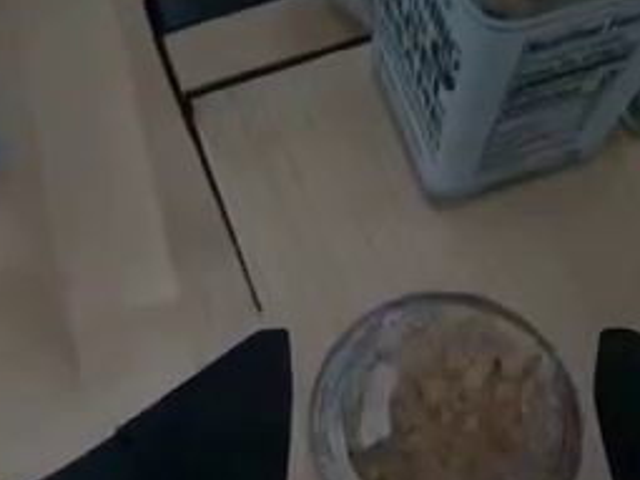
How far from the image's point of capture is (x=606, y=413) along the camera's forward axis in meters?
0.10

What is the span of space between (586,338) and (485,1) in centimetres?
8.3

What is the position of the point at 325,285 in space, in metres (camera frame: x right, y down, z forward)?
(0.001, 0.009, 0.166)

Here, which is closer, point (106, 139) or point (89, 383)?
point (89, 383)

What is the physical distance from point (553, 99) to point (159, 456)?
9.3 cm

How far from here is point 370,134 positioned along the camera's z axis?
0.18m

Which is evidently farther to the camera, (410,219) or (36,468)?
(36,468)

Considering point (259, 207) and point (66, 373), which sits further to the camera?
point (66, 373)

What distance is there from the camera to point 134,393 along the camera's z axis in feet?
1.02

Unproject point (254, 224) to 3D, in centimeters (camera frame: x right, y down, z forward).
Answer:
(-1.3, -0.3, 17.0)

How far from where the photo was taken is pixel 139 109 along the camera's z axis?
349 millimetres

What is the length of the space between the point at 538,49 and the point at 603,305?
0.07 m

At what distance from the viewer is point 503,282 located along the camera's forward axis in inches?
6.52

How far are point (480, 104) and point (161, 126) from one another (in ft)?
0.78

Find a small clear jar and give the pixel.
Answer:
(442, 425)

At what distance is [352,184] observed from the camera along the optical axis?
174mm

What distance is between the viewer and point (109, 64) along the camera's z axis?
1.171 ft

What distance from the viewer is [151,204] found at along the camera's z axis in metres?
0.34
